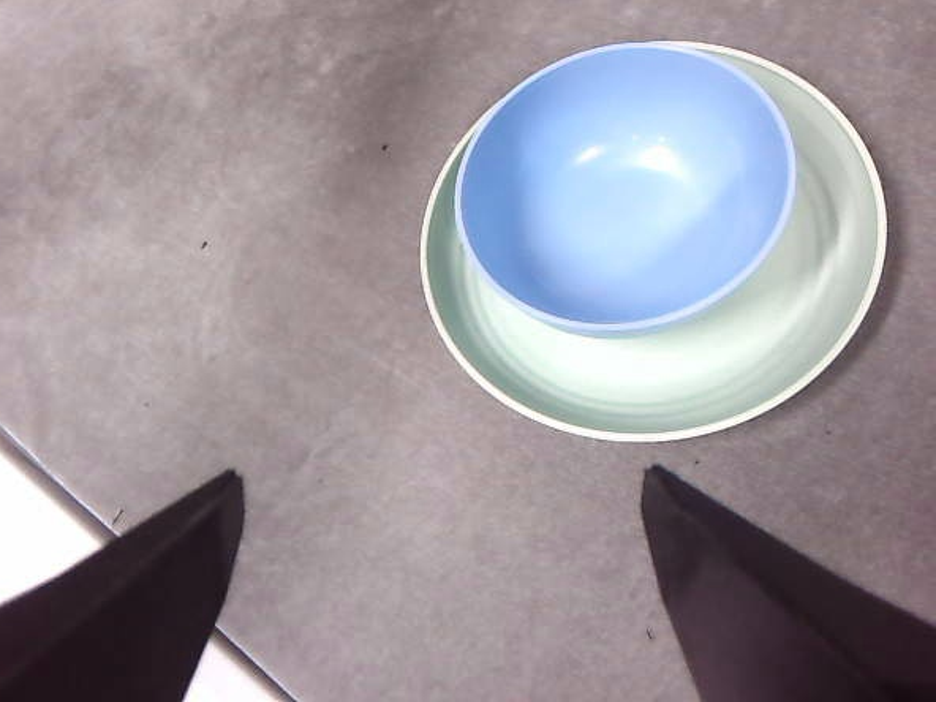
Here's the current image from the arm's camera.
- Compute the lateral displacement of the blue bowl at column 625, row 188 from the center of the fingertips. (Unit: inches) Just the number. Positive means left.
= -3.6
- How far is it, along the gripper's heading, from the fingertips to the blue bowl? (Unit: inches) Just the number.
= 10.1
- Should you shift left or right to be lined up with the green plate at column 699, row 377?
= right
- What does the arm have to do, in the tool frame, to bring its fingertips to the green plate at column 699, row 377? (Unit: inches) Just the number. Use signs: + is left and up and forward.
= (-4.4, -2.5, 6.9)
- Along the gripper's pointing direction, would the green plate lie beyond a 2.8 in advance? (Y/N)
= Y.
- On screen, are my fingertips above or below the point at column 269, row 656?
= Above.
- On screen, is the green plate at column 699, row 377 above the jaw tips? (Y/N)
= Y.
